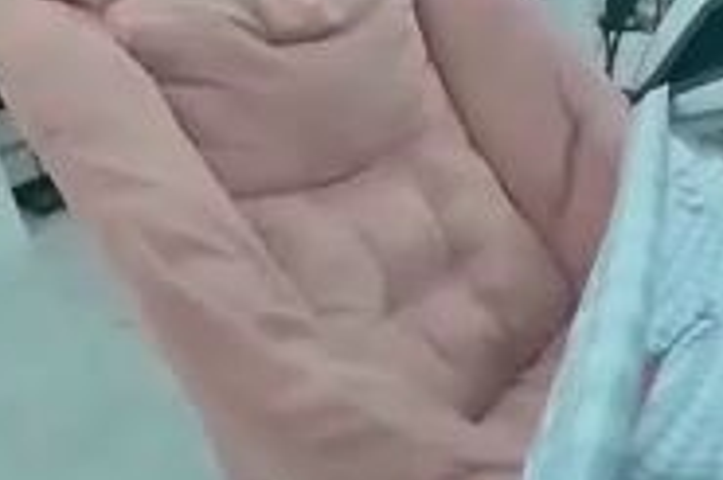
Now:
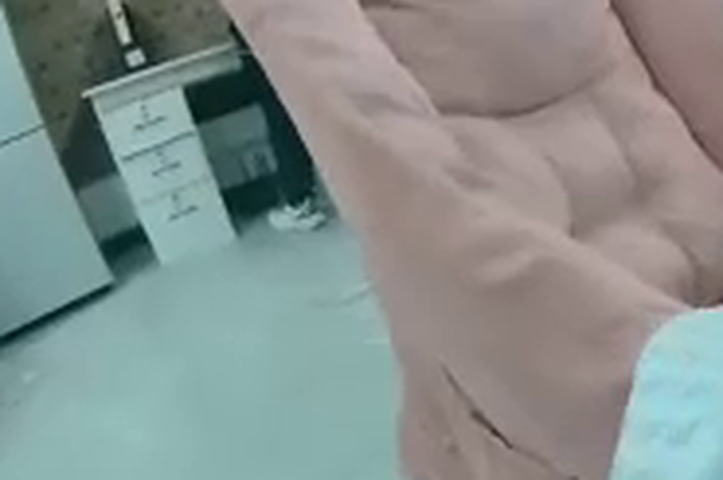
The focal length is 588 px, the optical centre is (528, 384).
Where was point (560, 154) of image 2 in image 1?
[374, 226]
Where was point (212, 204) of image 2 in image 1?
[4, 206]
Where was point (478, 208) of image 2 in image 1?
[296, 365]
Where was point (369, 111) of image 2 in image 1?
[172, 256]
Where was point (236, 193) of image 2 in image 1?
[28, 190]
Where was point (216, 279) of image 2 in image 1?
[10, 291]
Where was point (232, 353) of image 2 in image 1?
[36, 383]
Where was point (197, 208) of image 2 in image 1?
out of view
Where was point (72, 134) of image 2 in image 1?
out of view
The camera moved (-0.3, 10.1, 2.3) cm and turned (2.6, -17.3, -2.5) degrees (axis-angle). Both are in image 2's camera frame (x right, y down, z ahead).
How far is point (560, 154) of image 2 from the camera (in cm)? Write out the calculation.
Same point in image 1: (374, 226)
Lens distortion: too large to triangulate
Estimated depth ≈ 58.5 cm
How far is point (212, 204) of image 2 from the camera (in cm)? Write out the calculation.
Same point in image 1: (4, 206)
Lens distortion: too large to triangulate
Estimated depth ≈ 214.2 cm
